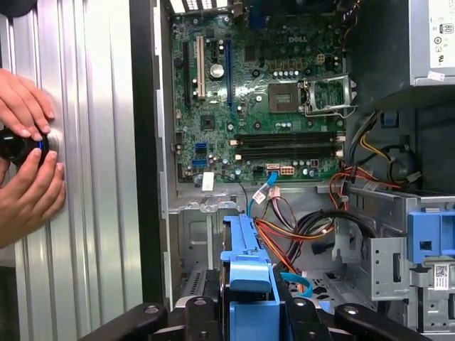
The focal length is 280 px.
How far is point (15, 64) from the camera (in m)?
0.435
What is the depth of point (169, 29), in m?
0.396
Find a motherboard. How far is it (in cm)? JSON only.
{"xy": [254, 116], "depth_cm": 40.7}
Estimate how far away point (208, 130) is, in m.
0.409
